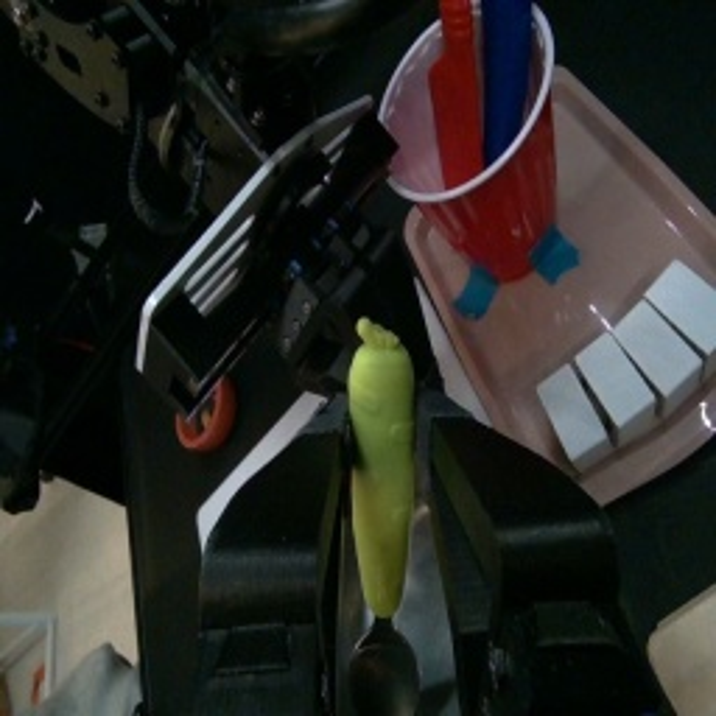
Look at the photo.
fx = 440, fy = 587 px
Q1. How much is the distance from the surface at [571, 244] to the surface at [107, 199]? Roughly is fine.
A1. 656mm

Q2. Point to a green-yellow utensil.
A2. [381, 462]

